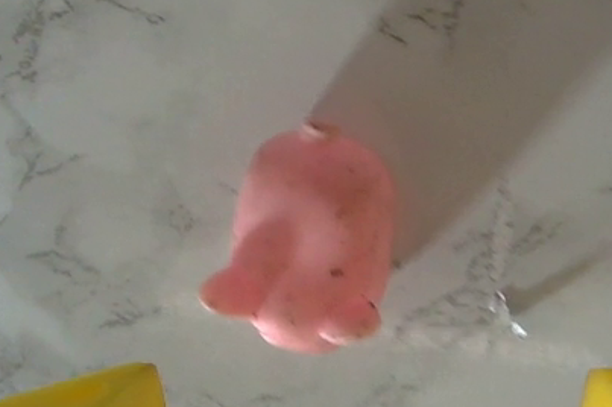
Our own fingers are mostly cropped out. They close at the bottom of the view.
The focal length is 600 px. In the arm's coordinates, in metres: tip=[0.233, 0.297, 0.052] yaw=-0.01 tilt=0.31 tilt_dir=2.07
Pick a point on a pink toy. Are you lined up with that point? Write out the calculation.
Pink toy: at (306, 275)
Going straight down, the gripper lands at: (401, 302)
Error right in the picture ≈ -0.014 m
Error up in the picture ≈ 0.015 m
Picture right, in the arm's axes = (cos(yaw), sin(yaw)) = (cos(-0.01), sin(-0.01)) = (1.000, -0.010)
Picture up, in the arm's axes = (-sin(yaw), cos(yaw)) = (0.010, 1.000)
Move = error right * picture right + error up * picture up = -0.014 * (1.000, -0.010) + 0.015 * (0.010, 1.000) = (-0.014, 0.015) m
Target = tip + move = (0.233, 0.297) + (-0.014, 0.015) = (0.219, 0.312) m
Distance to move = sqrt((-0.014)^2 + 0.015^2) = 0.021 m
Lined up (within 0.02 m)? 0.021 >= 0.02, so no
